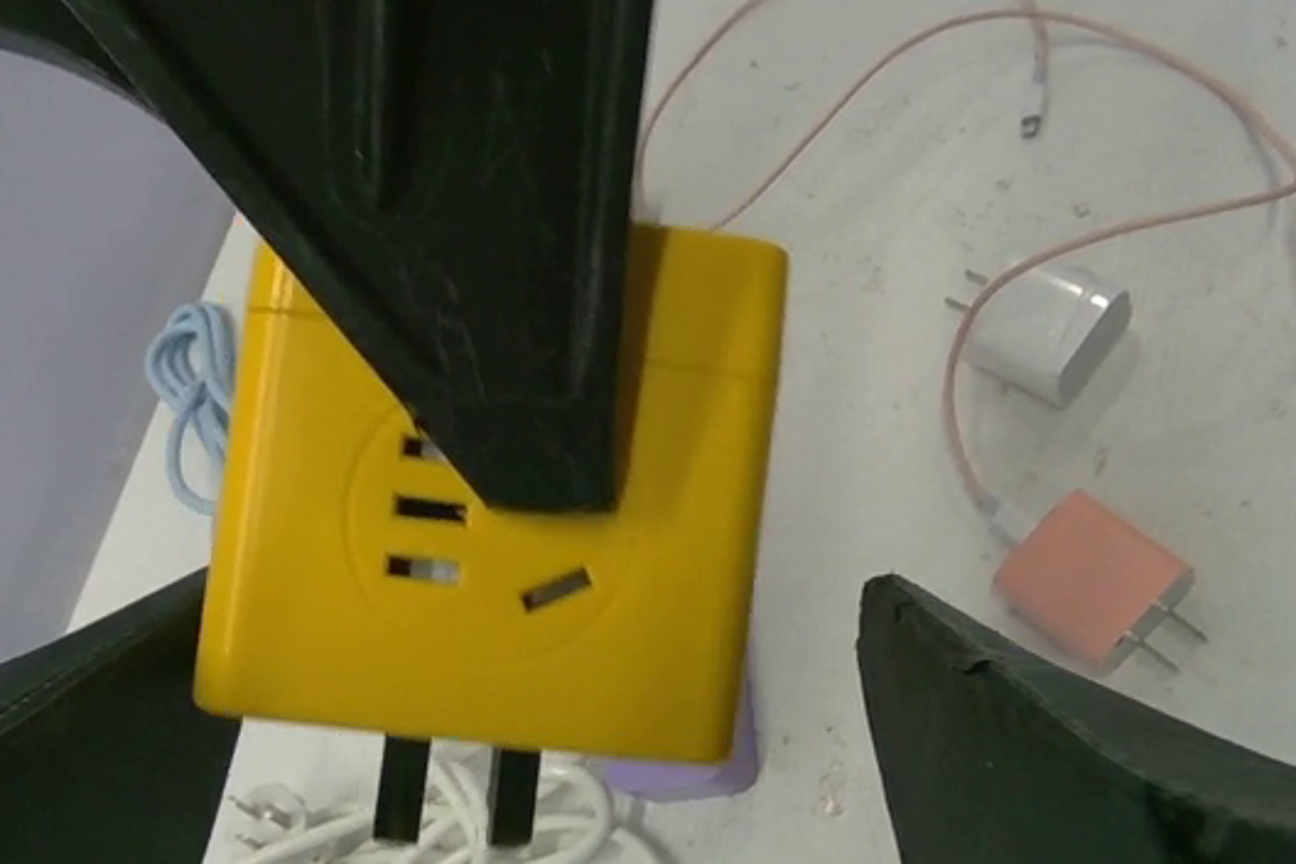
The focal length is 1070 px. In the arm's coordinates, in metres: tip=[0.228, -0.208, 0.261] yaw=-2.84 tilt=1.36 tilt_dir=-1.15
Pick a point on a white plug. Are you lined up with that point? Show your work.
White plug: at (1054, 320)
Spot straight below the gripper: (554, 595)
Error right in the image ≈ 0.059 m
Error up in the image ≈ 0.157 m
Image right, in the arm's axes = (cos(yaw), sin(yaw)) = (cos(-2.84), sin(-2.84)) = (-0.955, -0.297)
Image up, in the arm's axes = (-sin(yaw), cos(yaw)) = (0.297, -0.955)
Move = error right × image right + error up × image up = 0.059 × (-0.955, -0.297) + 0.157 × (0.297, -0.955) = (-0.010, -0.167) m
New position = tip + move = (0.228, -0.208) + (-0.010, -0.167) = (0.218, -0.375) m
Length of the move = √((-0.010)² + (-0.167)²) = 0.167 m
Lined up (within 0.02 m)? 0.167 ≥ 0.02, so no
